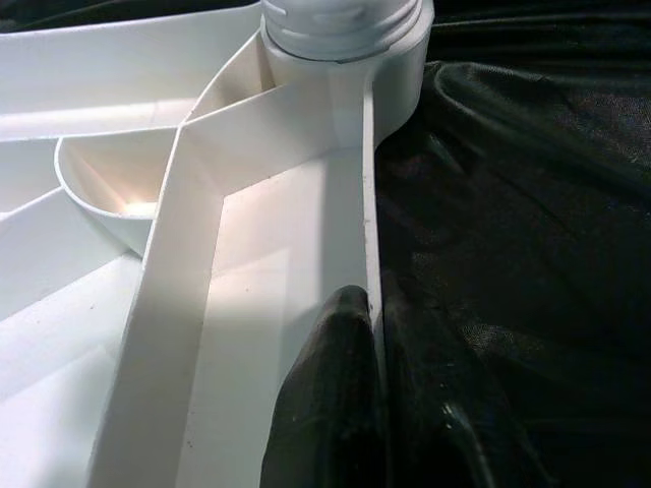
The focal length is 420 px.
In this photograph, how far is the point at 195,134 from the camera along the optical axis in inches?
6.32

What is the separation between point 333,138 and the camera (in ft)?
0.58

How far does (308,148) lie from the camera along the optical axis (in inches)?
7.04

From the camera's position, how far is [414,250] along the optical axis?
0.14 metres

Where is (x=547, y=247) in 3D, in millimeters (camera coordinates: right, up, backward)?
(72, -1, -136)

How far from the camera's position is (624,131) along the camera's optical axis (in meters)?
0.16

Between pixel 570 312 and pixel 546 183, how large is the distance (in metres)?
0.05

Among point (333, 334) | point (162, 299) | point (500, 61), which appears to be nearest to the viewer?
point (333, 334)

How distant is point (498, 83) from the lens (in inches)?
7.02

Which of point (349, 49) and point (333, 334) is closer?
point (333, 334)

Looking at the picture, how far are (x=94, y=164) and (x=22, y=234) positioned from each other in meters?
0.04

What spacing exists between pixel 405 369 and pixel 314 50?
0.393 ft

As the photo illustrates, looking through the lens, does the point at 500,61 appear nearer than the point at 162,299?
No

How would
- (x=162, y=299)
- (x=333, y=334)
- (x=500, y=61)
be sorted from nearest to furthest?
(x=333, y=334), (x=162, y=299), (x=500, y=61)

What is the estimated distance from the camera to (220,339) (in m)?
0.14

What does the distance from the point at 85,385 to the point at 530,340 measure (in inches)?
5.79

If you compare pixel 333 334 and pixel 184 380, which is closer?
pixel 333 334

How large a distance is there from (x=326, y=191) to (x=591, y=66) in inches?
5.18

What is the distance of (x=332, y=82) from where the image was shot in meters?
0.15

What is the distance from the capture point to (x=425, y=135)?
16.9cm

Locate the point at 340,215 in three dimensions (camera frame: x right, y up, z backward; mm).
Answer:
(5, 11, -161)

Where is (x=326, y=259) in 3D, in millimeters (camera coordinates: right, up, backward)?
(-1, -6, -149)

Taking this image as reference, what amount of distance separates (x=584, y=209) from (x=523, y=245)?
0.03 m
